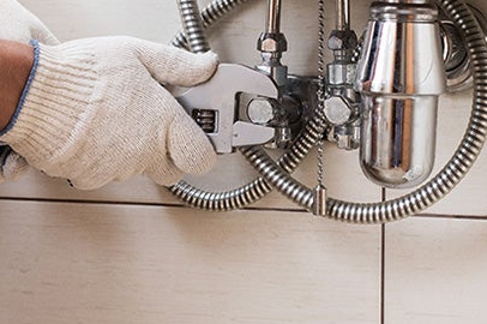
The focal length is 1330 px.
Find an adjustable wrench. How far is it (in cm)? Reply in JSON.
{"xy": [200, 105], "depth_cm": 110.6}
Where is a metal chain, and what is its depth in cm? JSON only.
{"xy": [319, 95], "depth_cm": 113.2}
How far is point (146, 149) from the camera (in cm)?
107.6
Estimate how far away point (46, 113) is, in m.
1.041
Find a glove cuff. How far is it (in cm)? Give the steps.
Position in the image: (52, 100)
Endpoints: (22, 155), (80, 46)
Apparent span = sqrt((80 - 22)^2 + (155 - 46)^2) = 123 px
Actual span: about 9.8 cm
Distance = focal length * actual span / apparent span = 1330 * 9.8 / 123 = 106.0 cm
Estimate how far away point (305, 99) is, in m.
1.155
